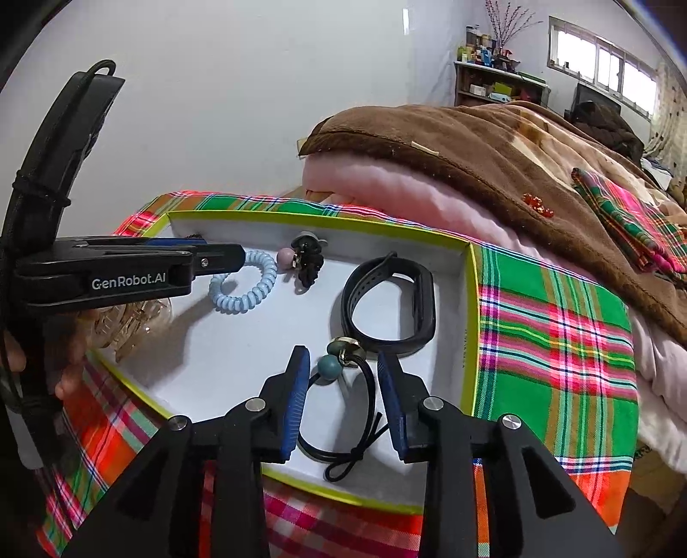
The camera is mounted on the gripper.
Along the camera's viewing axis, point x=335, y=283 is 18cm out.
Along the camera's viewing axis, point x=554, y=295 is 15cm out.
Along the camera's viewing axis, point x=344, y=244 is 18cm out.
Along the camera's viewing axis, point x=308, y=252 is 18cm out.
